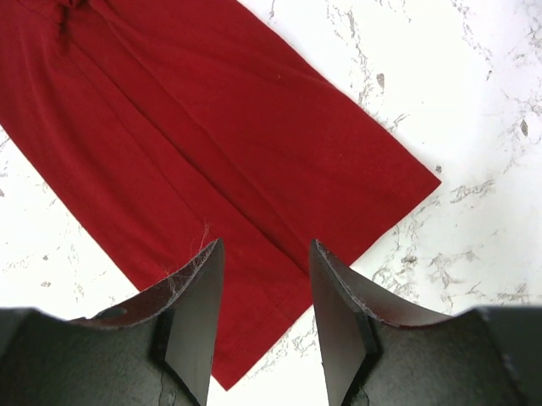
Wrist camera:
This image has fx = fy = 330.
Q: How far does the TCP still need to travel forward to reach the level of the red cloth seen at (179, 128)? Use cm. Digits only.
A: 17.4
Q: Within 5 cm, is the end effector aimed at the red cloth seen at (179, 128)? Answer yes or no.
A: No.
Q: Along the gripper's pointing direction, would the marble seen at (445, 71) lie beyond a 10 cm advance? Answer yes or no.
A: Yes.
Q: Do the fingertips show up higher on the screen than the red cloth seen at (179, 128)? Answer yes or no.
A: No.
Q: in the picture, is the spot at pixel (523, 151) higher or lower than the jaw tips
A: Higher.
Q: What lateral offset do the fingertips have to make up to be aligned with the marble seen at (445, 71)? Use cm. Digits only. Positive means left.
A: -16.0
